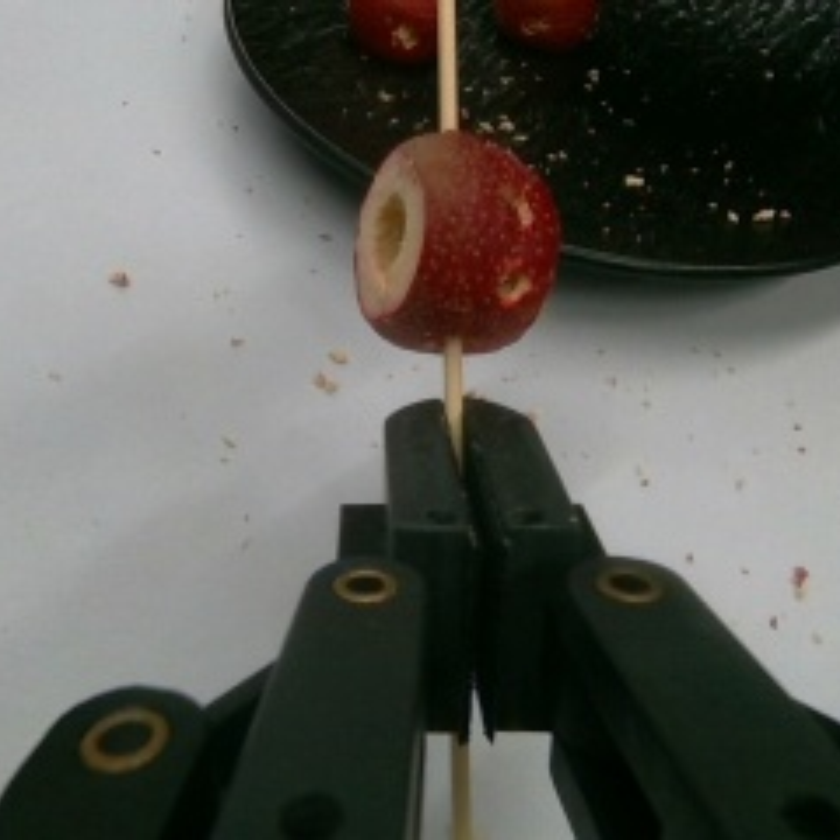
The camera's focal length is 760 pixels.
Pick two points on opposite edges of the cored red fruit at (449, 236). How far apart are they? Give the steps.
Physical size ≈ 2.4 cm
Edges: (358, 236), (558, 236)
Size in pixels = 558 - 358 = 200 px
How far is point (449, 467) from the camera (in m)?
0.085
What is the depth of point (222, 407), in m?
0.157
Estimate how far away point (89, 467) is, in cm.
14.6
